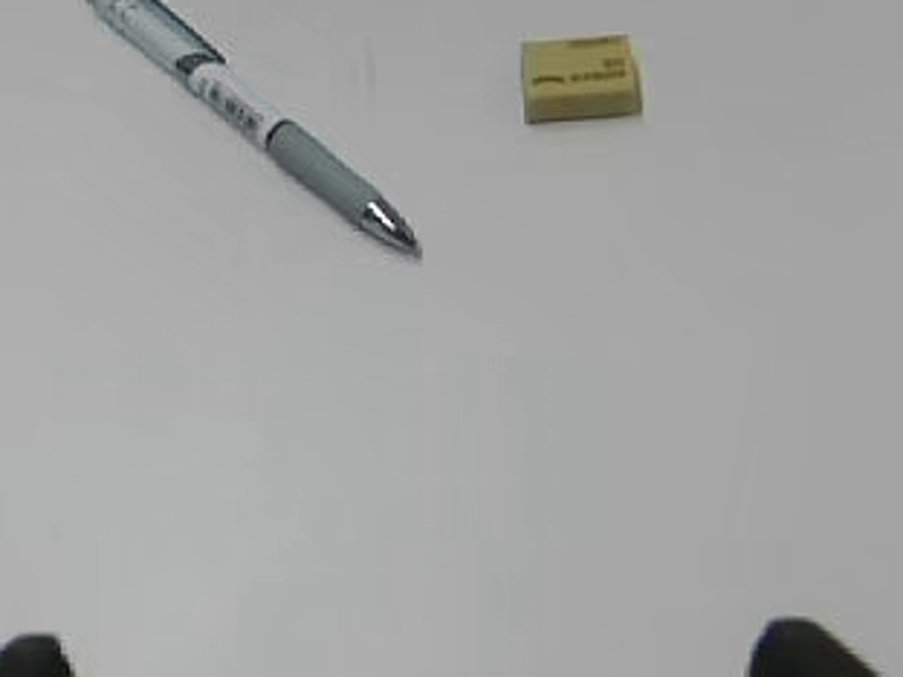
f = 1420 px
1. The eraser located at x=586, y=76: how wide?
0.033 m.
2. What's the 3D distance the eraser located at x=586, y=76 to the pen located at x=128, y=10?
0.139 m.
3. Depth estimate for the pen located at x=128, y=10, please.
0.428 m.
